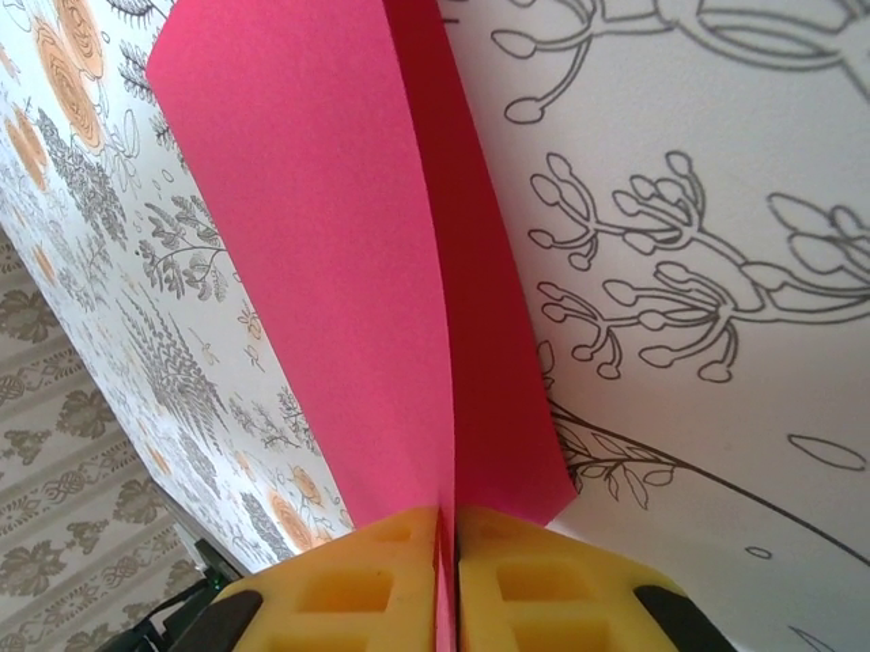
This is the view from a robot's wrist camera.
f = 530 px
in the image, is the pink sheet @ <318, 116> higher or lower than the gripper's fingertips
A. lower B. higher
B. higher
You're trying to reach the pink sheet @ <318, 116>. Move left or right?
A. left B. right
A. left
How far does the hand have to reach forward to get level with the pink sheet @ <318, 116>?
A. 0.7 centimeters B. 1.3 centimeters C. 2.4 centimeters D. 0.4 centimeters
C. 2.4 centimeters
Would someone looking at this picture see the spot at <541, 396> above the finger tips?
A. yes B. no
A. yes
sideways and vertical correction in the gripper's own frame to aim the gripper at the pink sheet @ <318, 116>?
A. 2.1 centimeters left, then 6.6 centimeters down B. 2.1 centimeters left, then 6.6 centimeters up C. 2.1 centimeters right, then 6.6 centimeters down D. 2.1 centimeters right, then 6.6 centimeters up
B. 2.1 centimeters left, then 6.6 centimeters up
